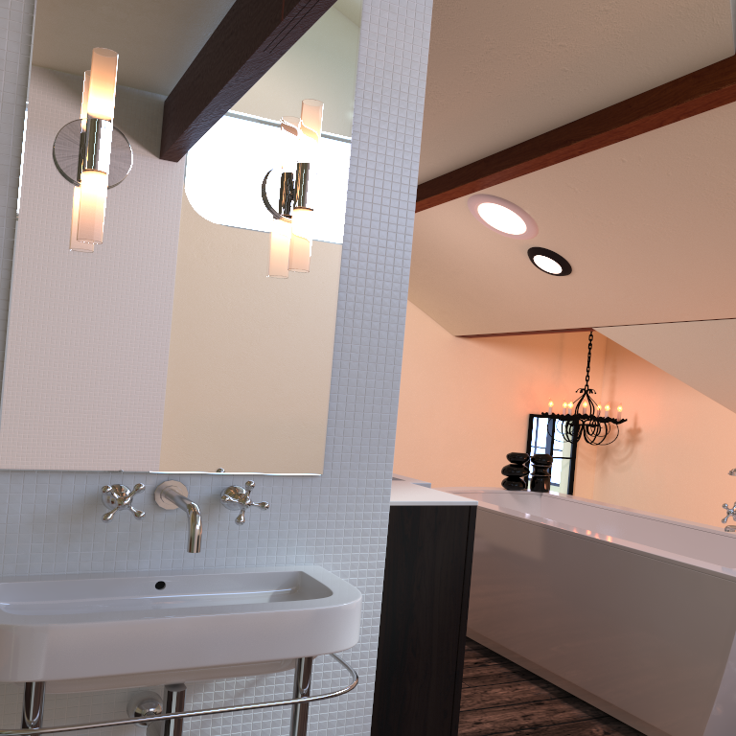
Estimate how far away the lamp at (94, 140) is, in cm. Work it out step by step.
Opposite edges: (104, 48), (77, 250)
Physical size ≈ 35.8 cm
Apparent size = √((104 − 77)² + (250 − 48)²) = 204 px
Focal length ≈ 850 px
Distance from the camera = focal length × physical size ÷ apparent size = 850 × 35.8 ÷ 204 = 149.2 cm
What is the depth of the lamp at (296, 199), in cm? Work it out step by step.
Opposite edges: (302, 101), (287, 277)
Physical size ≈ 34.7 cm
Apparent size = √((302 − 287)² + (277 − 101)²) = 177 px
Distance from the camera = focal length × physical size ÷ apparent size = 850 × 34.7 ÷ 177 = 166.6 cm
